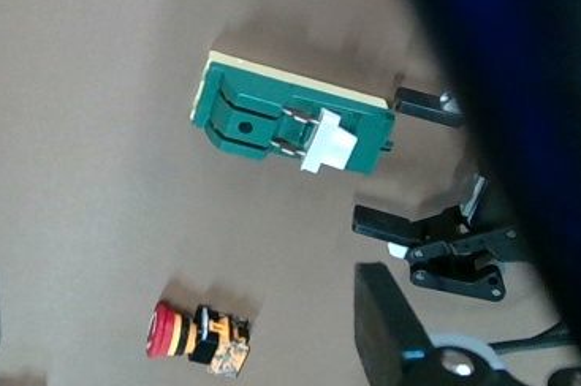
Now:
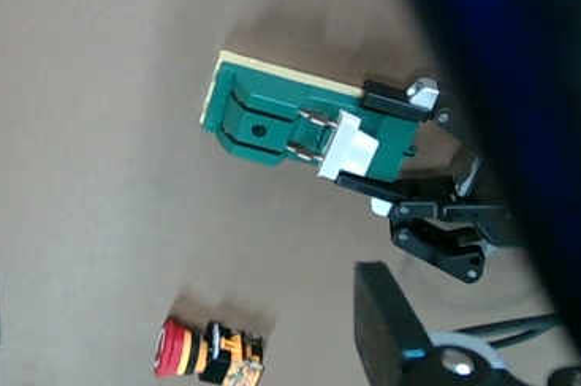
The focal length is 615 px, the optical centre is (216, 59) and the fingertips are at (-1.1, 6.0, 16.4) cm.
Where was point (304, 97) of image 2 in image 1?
[288, 96]
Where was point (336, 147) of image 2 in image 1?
[317, 143]
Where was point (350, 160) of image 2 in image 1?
[331, 155]
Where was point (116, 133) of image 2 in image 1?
[110, 128]
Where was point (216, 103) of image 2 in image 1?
[205, 101]
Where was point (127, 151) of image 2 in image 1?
[121, 145]
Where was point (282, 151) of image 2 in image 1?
[267, 146]
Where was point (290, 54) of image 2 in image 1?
[275, 54]
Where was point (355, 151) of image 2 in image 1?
[335, 146]
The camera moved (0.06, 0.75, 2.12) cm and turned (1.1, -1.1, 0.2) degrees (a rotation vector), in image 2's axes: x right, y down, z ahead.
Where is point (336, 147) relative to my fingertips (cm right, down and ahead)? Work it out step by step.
Same point in image 1: (317, 143)
Lens distortion: small
With the camera's turn undone = (317, 143) rotated by (-1.1, 1.1, -0.2) degrees = (330, 155)
Parallax in y = 155 - 147 = 8 px, too small to triangulate
Estimated depth ≈ 33.7 cm
Right of the camera = (x - centre x) · depth / focal length = (336 - 216) · 33.7 / 615 = 6.6 cm
Down from the camera = (y - centre y) · depth / focal length = (147 - 59) · 33.7 / 615 = 4.8 cm
From the fingertips = (right, down, depth) - fingertips = (6.6, 4.8, 33.7) - (-1.1, 6.0, 16.4) = (7.7, -1.2, 17.3) cm
Between the fingers? no
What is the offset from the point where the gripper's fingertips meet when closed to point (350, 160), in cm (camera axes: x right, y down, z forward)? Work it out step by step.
Same point in image 1: (331, 155)
Lens distortion: small
With the camera's turn undone = (331, 155) rotated by (-1.1, 1.1, -0.2) degrees = (344, 167)
Parallax in y = 167 - 160 = 7 px, too small to triangulate
Estimated depth ≈ 34.0 cm
Right of the camera = (x - centre x) · depth / focal length = (350 - 216) · 34.0 / 615 = 7.4 cm
Down from the camera = (y - centre y) · depth / focal length = (160 - 59) · 34.0 / 615 = 5.6 cm
From the fingertips = (right, down, depth) - fingertips = (7.4, 5.6, 34.0) - (-1.1, 6.0, 16.4) = (8.5, -0.4, 17.6) cm
Between the fingers? no
